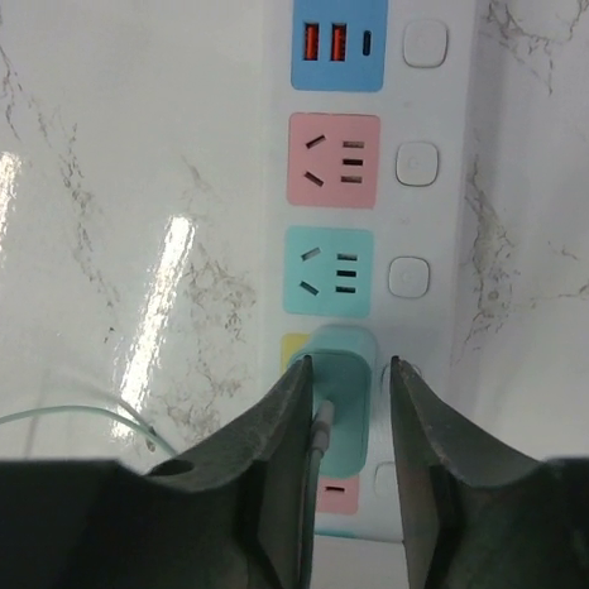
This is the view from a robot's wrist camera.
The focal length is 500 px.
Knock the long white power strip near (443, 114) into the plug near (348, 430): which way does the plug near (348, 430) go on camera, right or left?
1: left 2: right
1
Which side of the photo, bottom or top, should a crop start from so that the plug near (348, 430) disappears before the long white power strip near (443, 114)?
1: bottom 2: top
1
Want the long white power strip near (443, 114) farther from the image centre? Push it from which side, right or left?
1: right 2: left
2
